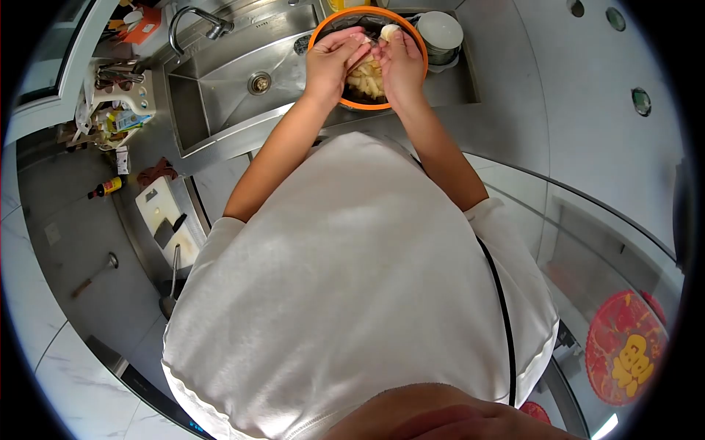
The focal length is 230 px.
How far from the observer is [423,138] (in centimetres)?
33.2

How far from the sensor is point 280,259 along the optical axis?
21.9 cm

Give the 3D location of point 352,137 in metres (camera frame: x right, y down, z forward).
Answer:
(0.014, -0.132, 0.368)

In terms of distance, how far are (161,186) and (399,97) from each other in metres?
0.950

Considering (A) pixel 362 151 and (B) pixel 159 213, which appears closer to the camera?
(A) pixel 362 151

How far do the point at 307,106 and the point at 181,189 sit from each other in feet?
2.425

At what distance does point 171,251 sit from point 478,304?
1137 millimetres

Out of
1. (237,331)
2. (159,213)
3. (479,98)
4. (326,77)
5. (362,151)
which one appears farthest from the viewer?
(159,213)

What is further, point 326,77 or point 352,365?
point 326,77

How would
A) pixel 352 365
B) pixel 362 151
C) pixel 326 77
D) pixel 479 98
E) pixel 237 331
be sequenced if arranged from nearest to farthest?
pixel 352 365 < pixel 237 331 < pixel 326 77 < pixel 362 151 < pixel 479 98

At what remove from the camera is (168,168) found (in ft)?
2.213

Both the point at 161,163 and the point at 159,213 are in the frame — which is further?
the point at 159,213

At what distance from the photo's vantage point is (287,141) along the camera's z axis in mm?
323

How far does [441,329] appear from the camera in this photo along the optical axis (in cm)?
16.4

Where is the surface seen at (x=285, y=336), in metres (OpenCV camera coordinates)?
(-0.050, 0.103, 0.169)

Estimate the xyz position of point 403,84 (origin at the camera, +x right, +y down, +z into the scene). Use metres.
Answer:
(0.089, -0.197, 0.292)

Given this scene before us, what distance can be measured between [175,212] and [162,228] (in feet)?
0.489

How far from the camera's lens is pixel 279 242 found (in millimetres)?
229

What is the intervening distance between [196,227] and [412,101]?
0.906m

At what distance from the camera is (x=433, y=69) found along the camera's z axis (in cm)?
52.5

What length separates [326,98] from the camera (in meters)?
0.308

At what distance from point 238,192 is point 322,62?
0.249 metres

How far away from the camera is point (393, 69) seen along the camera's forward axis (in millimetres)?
286
